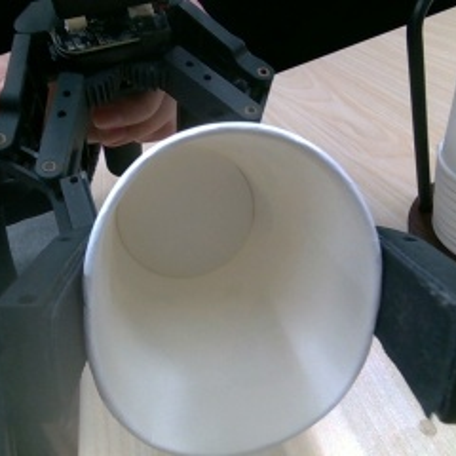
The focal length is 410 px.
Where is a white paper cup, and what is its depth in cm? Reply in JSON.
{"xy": [234, 263], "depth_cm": 15.9}
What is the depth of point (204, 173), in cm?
13.9
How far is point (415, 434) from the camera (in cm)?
16.1
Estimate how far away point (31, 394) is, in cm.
6.5
